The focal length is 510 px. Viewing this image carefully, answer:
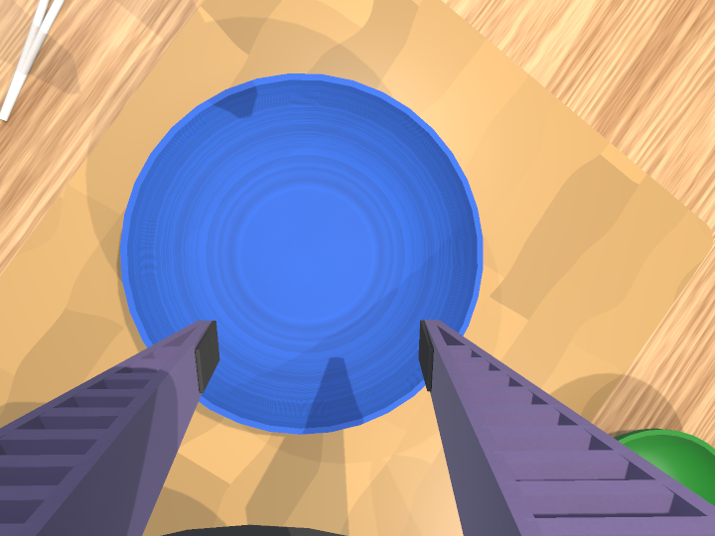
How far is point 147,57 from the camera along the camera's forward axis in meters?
0.267

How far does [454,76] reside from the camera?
28.9 cm

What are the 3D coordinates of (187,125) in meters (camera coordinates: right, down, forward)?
(-0.079, -0.066, 0.235)

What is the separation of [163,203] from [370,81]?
0.130 metres

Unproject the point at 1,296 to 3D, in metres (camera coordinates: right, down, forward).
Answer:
(-0.186, 0.015, 0.265)

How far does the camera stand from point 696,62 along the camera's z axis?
12.13 inches

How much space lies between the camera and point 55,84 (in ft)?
0.859

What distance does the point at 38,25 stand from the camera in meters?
0.256

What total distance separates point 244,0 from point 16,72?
121mm

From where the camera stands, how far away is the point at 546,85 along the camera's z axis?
0.297 meters

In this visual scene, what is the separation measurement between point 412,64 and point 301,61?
62 mm

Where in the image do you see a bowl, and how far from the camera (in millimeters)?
(303, 248), 280 millimeters

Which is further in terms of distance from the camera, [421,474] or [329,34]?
[421,474]

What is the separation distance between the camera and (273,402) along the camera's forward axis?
0.858ft

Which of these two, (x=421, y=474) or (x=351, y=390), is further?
(x=421, y=474)

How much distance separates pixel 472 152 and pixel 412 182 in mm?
47

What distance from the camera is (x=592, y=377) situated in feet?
1.027

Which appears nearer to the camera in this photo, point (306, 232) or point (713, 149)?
point (306, 232)
